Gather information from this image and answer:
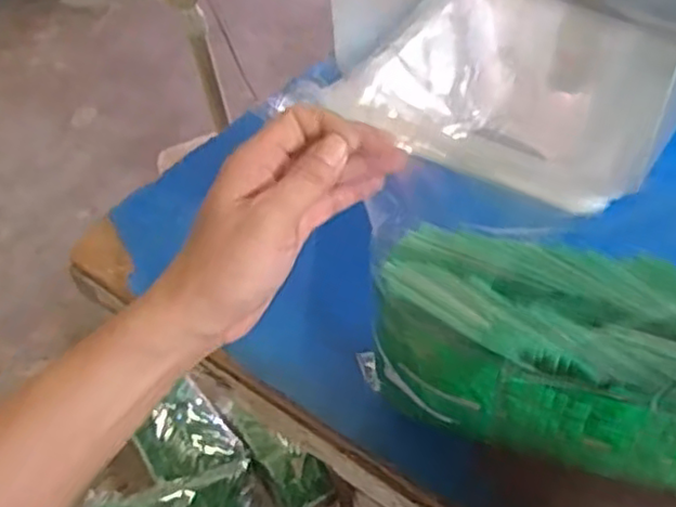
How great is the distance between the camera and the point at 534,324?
38.3 centimetres

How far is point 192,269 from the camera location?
1.142 ft

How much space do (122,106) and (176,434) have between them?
0.99m

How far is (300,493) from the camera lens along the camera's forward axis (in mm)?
1189

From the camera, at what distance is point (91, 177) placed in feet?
5.56

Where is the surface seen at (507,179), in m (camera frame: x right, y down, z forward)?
(0.186, -0.081, 0.726)

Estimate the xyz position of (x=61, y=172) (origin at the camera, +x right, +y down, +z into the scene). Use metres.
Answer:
(-0.641, -0.189, 1.727)

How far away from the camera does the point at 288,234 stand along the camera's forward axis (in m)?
0.35

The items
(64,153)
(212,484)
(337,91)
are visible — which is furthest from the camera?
(64,153)

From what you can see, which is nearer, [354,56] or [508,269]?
[508,269]

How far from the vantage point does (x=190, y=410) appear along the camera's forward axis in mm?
1284

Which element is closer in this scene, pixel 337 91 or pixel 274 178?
pixel 274 178

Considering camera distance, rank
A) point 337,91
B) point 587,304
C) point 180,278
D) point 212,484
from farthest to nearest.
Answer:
point 212,484
point 337,91
point 587,304
point 180,278

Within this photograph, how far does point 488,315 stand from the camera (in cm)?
38.8

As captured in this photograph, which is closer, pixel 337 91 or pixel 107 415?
pixel 107 415

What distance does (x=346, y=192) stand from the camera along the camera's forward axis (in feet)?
1.34

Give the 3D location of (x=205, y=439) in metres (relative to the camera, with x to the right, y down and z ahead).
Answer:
(-0.227, 0.328, 1.238)

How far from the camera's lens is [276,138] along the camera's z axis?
0.37 m

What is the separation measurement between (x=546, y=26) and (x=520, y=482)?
67.7cm

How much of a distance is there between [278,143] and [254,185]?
3.2cm

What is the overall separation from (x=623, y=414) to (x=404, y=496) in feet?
0.63

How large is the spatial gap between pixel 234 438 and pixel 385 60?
75.5 centimetres

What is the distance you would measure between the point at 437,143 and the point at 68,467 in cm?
49.3
